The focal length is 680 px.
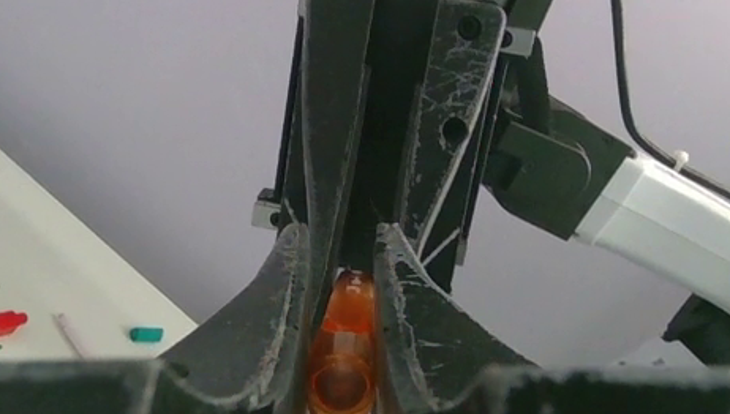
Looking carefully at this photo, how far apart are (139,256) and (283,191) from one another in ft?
1.76

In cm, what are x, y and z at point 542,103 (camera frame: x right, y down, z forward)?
(8.3, -4.9, 31.7)

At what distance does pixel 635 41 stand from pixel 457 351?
0.69 metres

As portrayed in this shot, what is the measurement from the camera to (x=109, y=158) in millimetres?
701

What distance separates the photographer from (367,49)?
0.21 metres

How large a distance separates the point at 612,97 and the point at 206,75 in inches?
16.49

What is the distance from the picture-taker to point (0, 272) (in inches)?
20.26

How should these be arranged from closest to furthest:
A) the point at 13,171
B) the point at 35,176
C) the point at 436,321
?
the point at 436,321 < the point at 13,171 < the point at 35,176

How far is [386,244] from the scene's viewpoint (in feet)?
0.43

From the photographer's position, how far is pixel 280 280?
0.11 metres

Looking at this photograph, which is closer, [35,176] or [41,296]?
[41,296]

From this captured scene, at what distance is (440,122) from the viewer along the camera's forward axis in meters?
0.20

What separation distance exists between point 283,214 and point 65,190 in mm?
550

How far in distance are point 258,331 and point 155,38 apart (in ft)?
2.11

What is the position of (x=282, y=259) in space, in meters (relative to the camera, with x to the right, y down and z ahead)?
(-0.015, 0.009, 0.122)

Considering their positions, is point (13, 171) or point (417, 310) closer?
point (417, 310)

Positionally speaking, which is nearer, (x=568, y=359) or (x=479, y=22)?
(x=479, y=22)

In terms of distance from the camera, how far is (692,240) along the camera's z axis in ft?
1.24

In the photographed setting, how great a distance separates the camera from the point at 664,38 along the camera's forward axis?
68.6 cm

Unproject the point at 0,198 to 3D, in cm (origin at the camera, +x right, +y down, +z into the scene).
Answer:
(-31.8, -0.8, 58.3)

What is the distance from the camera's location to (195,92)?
2.258ft

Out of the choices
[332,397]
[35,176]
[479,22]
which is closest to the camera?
[332,397]

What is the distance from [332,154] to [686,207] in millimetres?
246
